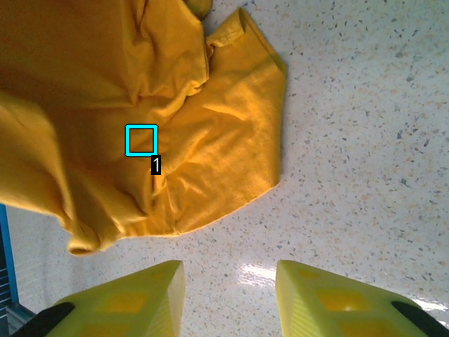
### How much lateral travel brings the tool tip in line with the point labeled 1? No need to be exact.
9 centimetres to the left

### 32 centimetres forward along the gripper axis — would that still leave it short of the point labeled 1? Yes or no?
no

